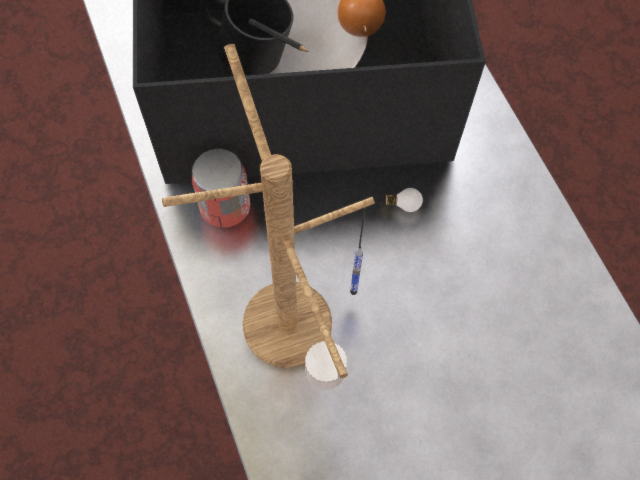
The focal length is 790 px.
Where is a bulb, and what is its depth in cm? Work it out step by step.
Location: (406, 199)
Opposite edges: (386, 200), (422, 200)
Apparent span = 422 − 386 = 36 px
True span ≈ 4.7 cm
Distance from the camera = focal length × true span / apparent span = 790 × 4.7 / 36 = 103.1 cm
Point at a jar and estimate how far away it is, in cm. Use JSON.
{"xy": [221, 175], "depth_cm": 97.3}
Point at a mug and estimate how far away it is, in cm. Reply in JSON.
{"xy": [247, 46], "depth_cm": 102.5}
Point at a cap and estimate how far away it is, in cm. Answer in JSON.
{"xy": [323, 367], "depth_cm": 68.1}
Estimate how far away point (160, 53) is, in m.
1.111
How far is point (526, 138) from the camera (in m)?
1.119
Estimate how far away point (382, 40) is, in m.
1.186
